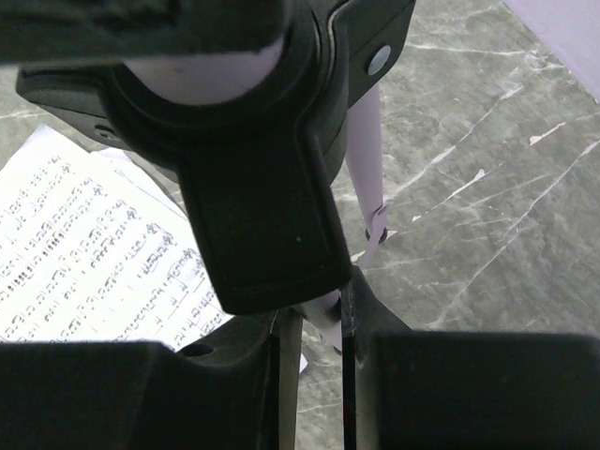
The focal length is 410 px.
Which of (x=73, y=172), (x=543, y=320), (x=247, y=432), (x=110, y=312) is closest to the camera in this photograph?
(x=247, y=432)

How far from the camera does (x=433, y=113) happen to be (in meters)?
0.42

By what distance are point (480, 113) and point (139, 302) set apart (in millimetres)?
388

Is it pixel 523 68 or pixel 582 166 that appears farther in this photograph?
pixel 523 68

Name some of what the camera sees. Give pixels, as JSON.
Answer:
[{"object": "black collar", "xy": [255, 216]}]

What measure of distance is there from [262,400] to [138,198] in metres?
0.38

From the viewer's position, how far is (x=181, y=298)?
1.253ft

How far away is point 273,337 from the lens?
0.08m

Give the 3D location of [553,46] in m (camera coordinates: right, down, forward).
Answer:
(0.288, -0.203, 0.431)

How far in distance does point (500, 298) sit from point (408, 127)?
0.20 meters

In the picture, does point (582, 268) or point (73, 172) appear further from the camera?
point (73, 172)

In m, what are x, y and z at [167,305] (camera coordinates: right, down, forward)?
(-0.119, 0.072, 0.382)

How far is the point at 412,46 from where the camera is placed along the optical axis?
44.6cm

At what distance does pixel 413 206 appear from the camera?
39.3 centimetres

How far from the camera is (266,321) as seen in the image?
93mm

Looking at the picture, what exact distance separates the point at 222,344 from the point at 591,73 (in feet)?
1.65

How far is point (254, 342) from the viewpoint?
0.08 m

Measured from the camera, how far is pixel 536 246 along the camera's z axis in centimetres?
37.2
